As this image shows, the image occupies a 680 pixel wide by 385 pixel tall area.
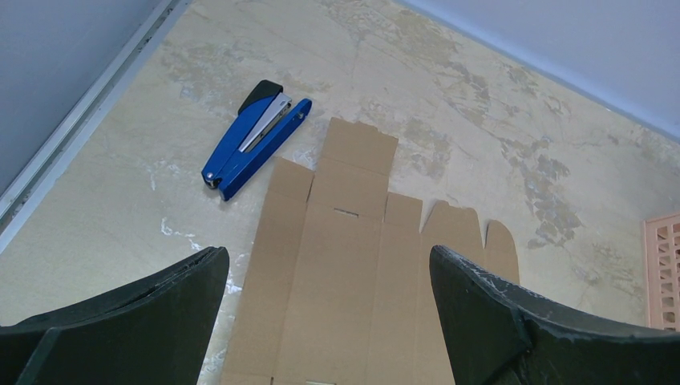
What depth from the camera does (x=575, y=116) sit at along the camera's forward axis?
590 mm

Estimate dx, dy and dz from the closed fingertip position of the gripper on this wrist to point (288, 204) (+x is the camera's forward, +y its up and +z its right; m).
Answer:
(0.227, 0.015, -0.054)

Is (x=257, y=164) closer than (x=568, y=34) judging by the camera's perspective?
Yes

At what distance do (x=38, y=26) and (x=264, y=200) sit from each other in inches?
10.33

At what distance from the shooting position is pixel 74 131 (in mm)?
358

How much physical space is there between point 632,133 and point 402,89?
1.508 feet

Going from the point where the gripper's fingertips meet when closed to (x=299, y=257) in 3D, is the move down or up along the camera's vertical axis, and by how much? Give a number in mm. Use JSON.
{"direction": "down", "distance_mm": 39}

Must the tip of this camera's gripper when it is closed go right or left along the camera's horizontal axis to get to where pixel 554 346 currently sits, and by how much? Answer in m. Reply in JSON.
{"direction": "right", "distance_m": 0.046}

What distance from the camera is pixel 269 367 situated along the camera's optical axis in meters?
0.313

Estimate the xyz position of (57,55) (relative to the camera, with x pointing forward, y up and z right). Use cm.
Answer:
(34.8, 14.3, -29.4)

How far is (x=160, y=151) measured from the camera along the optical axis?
361 millimetres

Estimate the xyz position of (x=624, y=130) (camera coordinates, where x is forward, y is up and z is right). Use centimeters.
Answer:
(61.8, 11.9, 50.6)

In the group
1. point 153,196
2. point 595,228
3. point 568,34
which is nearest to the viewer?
point 153,196

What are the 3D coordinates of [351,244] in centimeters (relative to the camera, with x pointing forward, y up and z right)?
(38.6, -5.4, 0.7)

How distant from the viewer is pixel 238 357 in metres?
0.306

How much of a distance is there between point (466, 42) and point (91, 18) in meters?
0.528

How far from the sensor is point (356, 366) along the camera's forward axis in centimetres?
34.0

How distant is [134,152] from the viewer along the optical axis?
1.158 feet

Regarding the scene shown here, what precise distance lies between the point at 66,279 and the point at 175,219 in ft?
0.325

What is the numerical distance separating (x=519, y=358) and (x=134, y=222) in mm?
351

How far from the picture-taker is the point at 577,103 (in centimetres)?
60.5

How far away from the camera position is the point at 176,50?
41.2 centimetres

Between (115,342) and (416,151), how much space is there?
0.422 metres

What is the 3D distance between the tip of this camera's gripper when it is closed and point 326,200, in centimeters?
24.7

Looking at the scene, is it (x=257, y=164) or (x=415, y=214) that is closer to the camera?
(x=257, y=164)

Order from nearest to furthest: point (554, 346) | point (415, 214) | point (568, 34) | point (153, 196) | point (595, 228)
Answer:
point (554, 346) → point (153, 196) → point (415, 214) → point (595, 228) → point (568, 34)

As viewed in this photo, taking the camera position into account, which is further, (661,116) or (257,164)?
(661,116)
